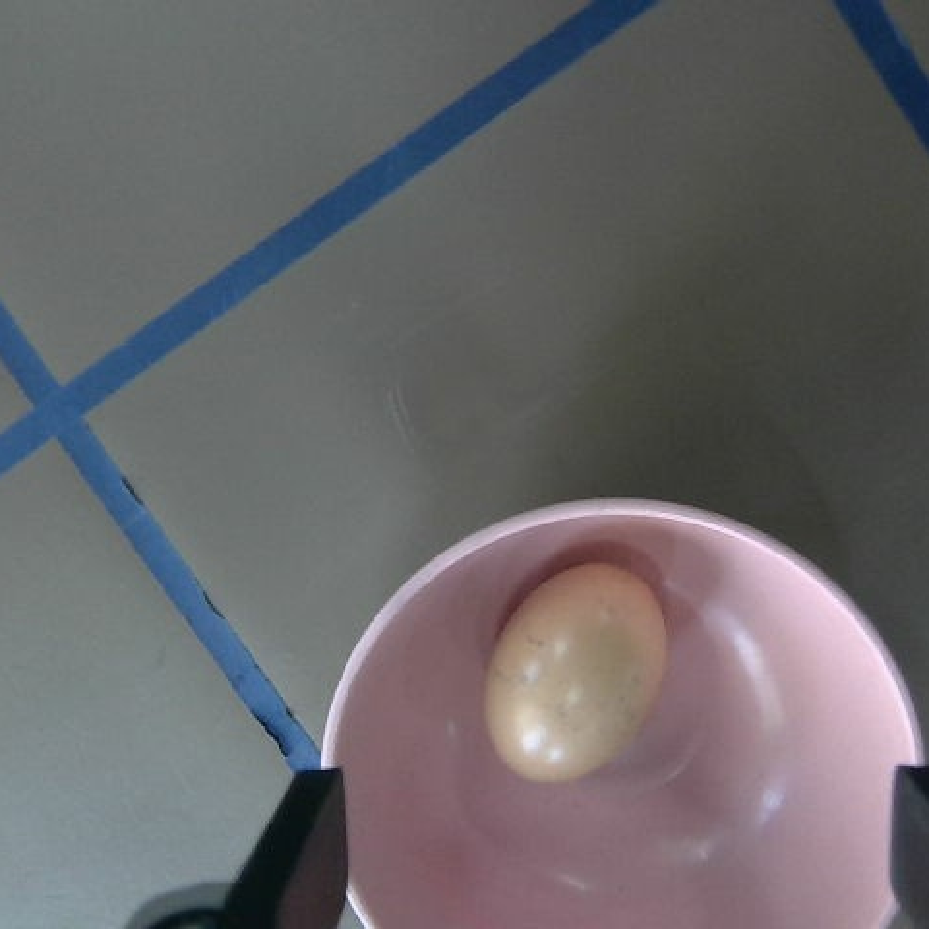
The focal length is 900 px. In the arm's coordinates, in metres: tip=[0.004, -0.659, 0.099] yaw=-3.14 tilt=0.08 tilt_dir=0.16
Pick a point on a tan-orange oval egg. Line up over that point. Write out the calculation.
Tan-orange oval egg: pixel (577, 670)
Spot straight below the gripper: (613, 673)
Gap right in the image: about -0.009 m
Gap up in the image: about 0.001 m
Image right, in the arm's axes = (cos(yaw), sin(yaw)) = (cos(-3.14), sin(-3.14)) = (-1.000, -0.002)
Image up, in the arm's axes = (-sin(yaw), cos(yaw)) = (0.002, -1.000)
Move = gap right * image right + gap up * image up = -0.009 * (-1.000, -0.002) + 0.001 * (0.002, -1.000) = (0.009, -0.001) m
Target = tip + move = (0.004, -0.659) + (0.009, -0.001) = (0.013, -0.660) m
Distance to move = sqrt(0.009^2 + (-0.001)^2) = 0.009 m
Already lined up (within 0.02 m)? 0.009 < 0.02, so yes
